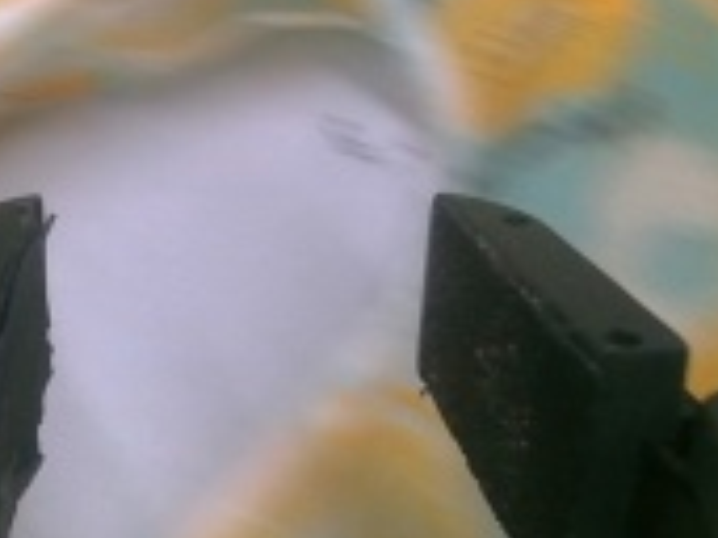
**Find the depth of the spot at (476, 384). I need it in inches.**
3.6 in

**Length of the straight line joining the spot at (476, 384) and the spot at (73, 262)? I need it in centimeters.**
12.3 cm

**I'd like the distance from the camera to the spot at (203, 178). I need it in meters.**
0.201 m

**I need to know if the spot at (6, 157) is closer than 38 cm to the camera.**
yes

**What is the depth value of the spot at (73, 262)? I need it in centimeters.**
19.1 cm

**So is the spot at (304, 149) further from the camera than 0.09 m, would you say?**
yes

